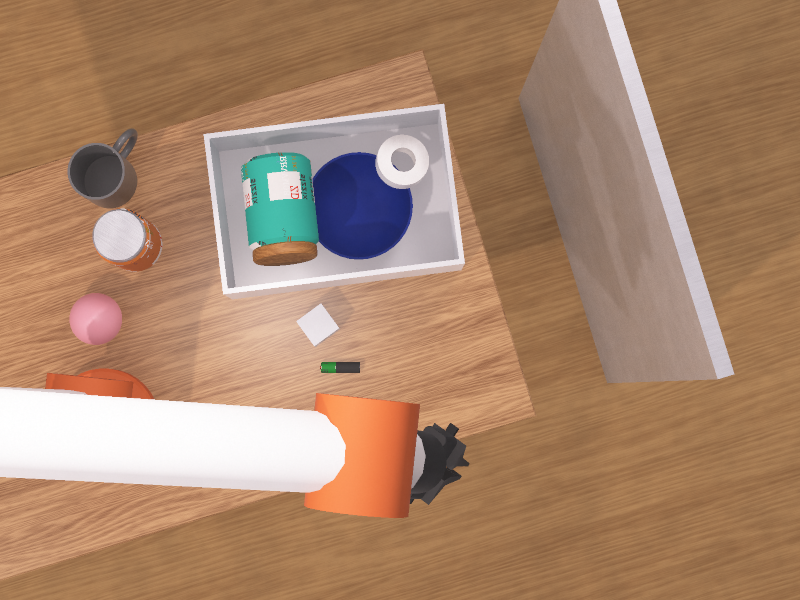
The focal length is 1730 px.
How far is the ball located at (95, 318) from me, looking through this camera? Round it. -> 218 centimeters
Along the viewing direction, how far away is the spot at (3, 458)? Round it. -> 157 centimeters
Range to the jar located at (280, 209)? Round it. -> 213 centimeters
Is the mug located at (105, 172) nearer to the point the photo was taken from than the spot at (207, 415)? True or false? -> False
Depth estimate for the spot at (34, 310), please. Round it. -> 225 centimeters
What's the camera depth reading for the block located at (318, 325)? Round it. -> 221 centimeters
